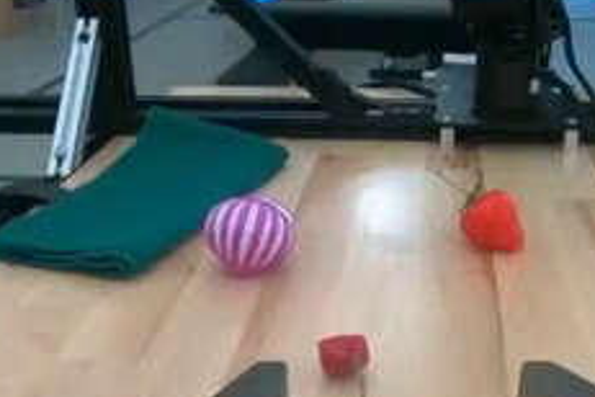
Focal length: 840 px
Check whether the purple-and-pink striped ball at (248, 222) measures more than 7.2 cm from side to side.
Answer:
no
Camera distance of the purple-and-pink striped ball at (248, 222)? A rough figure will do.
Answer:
50 cm
